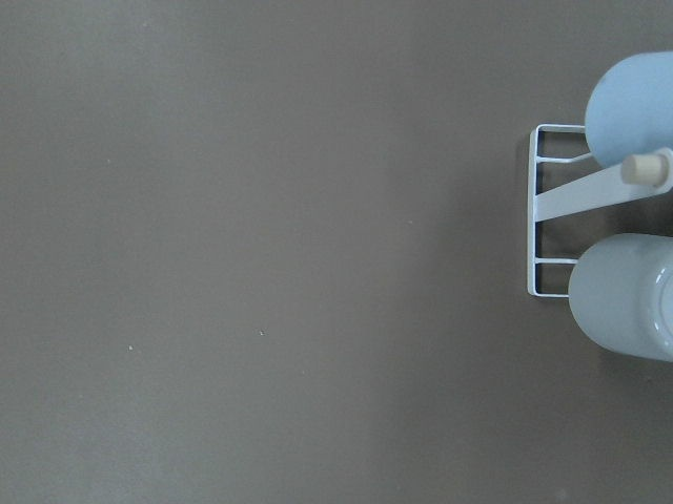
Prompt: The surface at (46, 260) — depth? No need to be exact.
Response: 0.41 m.

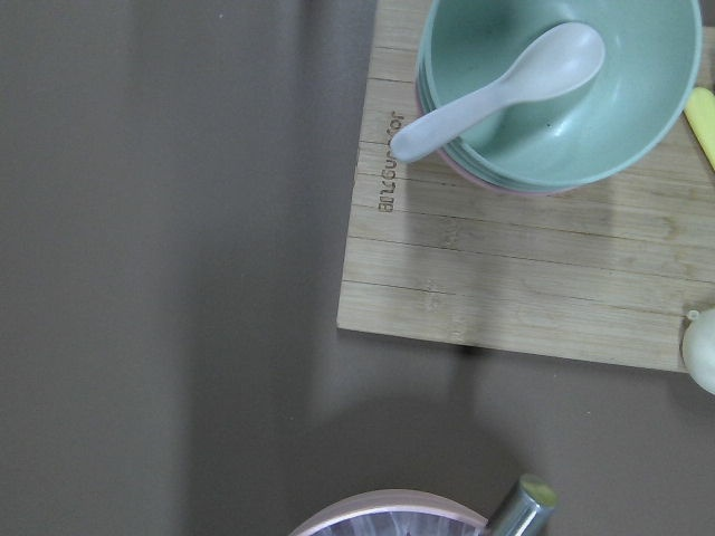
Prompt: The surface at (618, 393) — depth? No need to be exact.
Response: 0.36 m.

